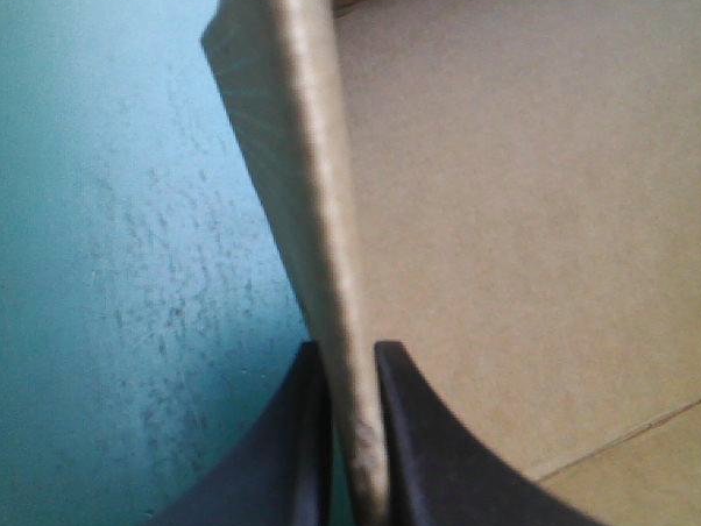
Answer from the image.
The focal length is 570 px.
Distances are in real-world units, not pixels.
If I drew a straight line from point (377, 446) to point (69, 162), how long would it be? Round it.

Around 31 centimeters.

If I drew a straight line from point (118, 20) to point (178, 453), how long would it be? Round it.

Around 28 centimeters.

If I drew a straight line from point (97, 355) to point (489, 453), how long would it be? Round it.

Around 26 centimeters.

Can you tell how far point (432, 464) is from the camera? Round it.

Around 7 centimeters.

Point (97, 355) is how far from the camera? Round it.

Around 30 centimeters.

